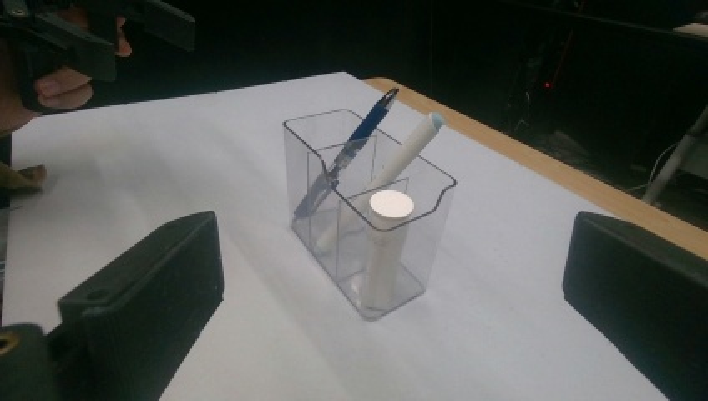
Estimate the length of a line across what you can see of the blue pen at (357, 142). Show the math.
Physical span ≈ 12.6 cm
Edge pixels: (299, 218), (398, 90)
Apparent span = √((398 − 299)² + (218 − 90)²) = 162 px
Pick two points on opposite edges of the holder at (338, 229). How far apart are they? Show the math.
Physical span ≈ 15.2 cm
Edge pixels: (301, 117), (429, 274)
Apparent span = √((429 − 301)² + (274 − 117)²) = 203 px
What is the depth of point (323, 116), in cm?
28.9
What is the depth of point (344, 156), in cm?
27.1
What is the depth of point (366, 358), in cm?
23.0
